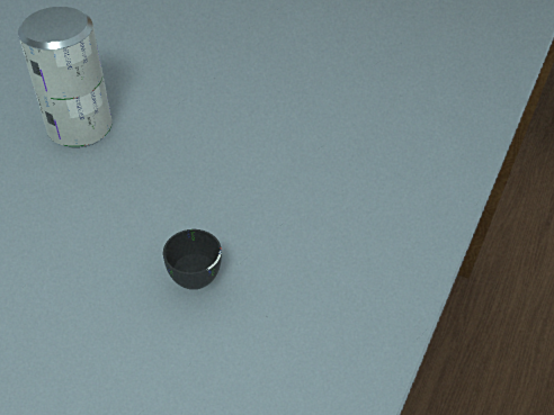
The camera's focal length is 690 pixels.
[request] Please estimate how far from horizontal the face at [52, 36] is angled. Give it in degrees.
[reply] 1
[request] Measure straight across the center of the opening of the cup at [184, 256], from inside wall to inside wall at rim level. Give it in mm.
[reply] 44
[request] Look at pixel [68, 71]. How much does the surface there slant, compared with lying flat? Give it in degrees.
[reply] 90
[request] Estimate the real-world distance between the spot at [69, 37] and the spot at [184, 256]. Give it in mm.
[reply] 217
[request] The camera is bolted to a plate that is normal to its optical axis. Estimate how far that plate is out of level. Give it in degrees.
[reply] 43
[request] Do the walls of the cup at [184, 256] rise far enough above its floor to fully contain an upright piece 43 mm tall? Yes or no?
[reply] No
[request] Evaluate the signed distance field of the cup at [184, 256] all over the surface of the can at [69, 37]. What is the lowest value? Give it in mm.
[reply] 172
